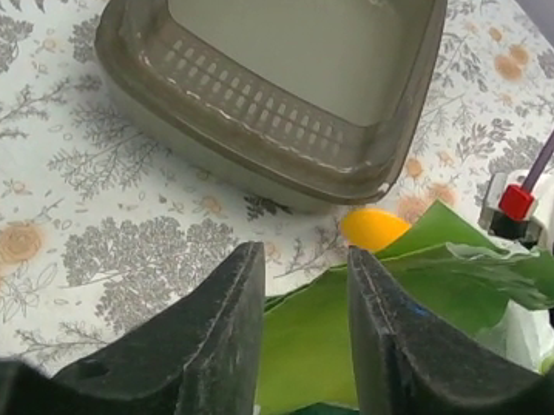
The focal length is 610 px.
> Would a 300 mm advance of the TCP along its approach vector fall short of the smooth yellow scoop at pixel (372, 230)?
No
> Does the smooth yellow scoop at pixel (372, 230) appear on the right-hand side relative to the gripper?
Yes
